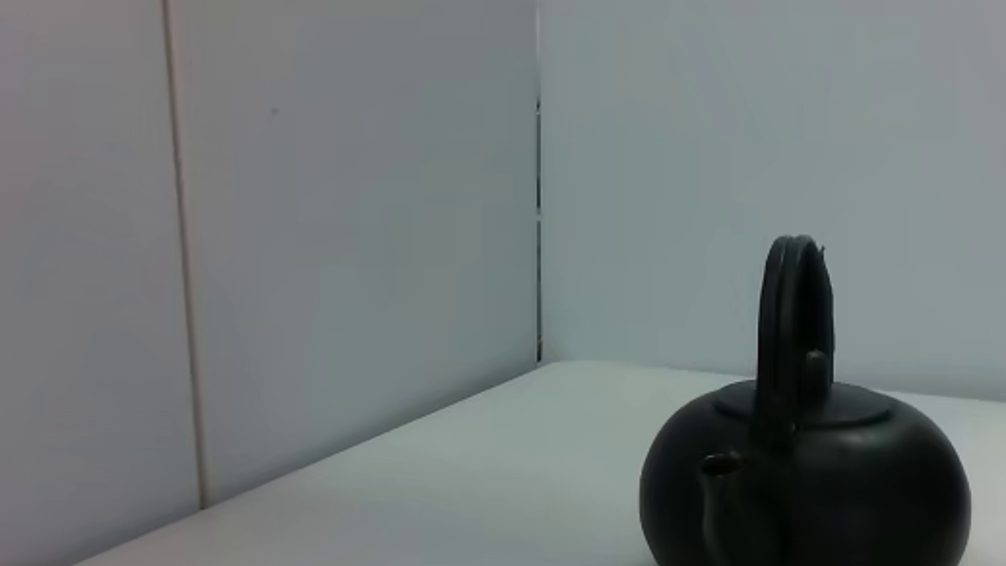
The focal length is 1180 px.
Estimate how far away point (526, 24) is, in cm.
91.3
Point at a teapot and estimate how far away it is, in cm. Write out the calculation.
Pixel: (805, 503)
Endpoints: (654, 555), (889, 397)
Span in the image = √((889 − 654)² + (555 − 397)²) = 283 px
Physical span ≈ 11.6 cm
Distance from the camera = focal length × physical span ÷ span in the image = 1180 × 11.6 ÷ 283 = 48.4 cm
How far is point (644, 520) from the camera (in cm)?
49.4
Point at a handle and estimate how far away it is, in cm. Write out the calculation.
Pixel: (797, 295)
Endpoints: (790, 440), (803, 236)
Span in the image = √((803 − 790)² + (440 − 236)²) = 204 px
Physical span ≈ 8.3 cm
Distance from the camera = focal length × physical span ÷ span in the image = 1180 × 8.3 ÷ 204 = 48.0 cm
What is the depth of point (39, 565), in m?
0.553
